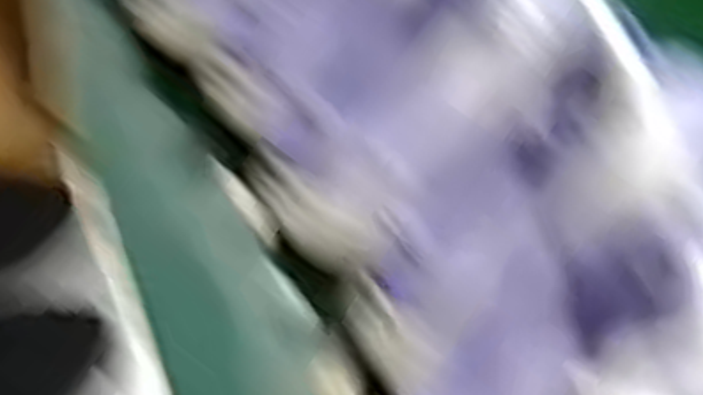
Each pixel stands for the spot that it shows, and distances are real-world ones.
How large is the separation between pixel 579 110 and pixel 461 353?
0.406 ft

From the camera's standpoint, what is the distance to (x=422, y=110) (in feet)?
2.216

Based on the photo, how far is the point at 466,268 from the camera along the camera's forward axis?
2.038ft

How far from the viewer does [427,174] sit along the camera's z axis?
663 millimetres

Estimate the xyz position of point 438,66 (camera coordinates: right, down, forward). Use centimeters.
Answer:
(4.5, -6.8, 68.1)

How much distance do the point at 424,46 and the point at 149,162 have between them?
0.769 ft

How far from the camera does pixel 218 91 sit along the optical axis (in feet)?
2.455

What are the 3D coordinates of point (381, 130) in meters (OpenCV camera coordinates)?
(0.015, -0.035, 0.677)

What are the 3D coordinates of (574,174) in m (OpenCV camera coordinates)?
(0.101, -0.011, 0.599)

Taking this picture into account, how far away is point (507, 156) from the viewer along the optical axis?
63.7 cm

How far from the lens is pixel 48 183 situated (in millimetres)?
621

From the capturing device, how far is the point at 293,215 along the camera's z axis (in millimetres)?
685

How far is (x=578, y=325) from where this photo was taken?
0.569 metres

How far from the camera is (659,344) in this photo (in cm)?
54.7
